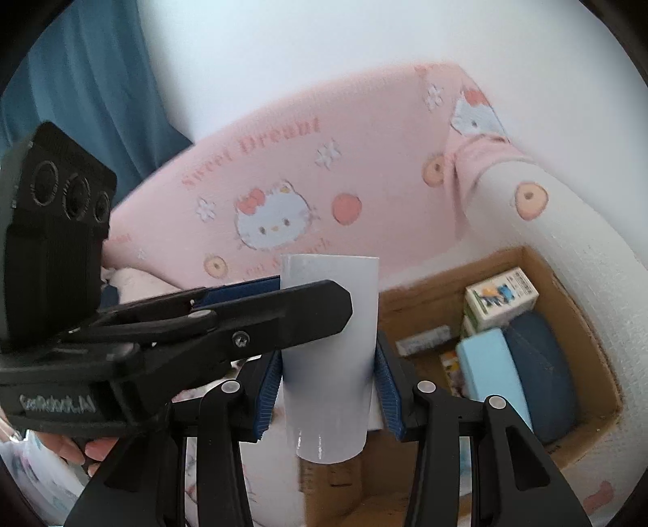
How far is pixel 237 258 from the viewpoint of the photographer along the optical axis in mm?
583

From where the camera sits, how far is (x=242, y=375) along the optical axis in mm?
81

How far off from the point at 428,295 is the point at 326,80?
1.538ft

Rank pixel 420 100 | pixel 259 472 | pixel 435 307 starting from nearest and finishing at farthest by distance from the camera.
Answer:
pixel 435 307, pixel 259 472, pixel 420 100

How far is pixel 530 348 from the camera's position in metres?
0.196

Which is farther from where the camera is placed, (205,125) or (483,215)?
(205,125)

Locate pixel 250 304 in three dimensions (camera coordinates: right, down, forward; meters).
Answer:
(-0.019, 0.008, 0.061)

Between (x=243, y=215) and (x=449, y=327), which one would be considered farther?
(x=243, y=215)

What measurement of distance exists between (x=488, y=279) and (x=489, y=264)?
0.78 inches

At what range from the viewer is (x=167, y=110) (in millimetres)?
452

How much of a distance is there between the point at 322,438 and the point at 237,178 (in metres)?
0.524

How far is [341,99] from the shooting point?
41.0 centimetres

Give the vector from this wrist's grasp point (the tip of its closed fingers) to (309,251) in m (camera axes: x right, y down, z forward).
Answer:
(-0.039, -0.086, 0.450)

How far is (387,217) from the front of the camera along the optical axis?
52.6 cm

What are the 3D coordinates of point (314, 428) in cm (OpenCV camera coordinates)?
(-0.5, 6.7, 9.3)

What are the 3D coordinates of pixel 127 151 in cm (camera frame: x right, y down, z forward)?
(-57.4, -35.5, 48.5)

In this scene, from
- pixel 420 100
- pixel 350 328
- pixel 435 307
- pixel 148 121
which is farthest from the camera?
pixel 148 121

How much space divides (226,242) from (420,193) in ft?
1.514

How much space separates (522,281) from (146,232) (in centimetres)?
81.6

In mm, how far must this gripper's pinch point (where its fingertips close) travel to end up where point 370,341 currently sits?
38

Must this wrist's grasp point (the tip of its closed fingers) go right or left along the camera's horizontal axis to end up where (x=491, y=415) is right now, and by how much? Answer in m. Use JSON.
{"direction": "right", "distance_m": 0.050}

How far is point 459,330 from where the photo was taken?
0.313m

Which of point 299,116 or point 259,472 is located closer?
point 259,472

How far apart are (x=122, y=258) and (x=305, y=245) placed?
60.3 centimetres

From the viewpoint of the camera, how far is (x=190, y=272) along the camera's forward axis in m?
0.610

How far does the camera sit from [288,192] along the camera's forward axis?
515mm

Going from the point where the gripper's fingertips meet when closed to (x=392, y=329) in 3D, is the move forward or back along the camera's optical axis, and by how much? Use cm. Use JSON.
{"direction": "forward", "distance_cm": 17.4}
